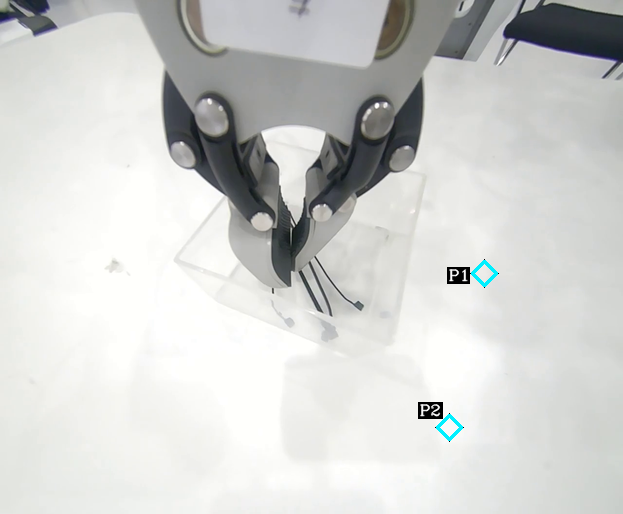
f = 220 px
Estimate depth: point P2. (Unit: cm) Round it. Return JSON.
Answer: {"answer_cm": 10}
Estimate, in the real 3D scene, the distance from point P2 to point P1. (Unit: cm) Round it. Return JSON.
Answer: {"answer_cm": 9}
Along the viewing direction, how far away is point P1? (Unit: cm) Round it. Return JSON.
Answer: {"answer_cm": 13}
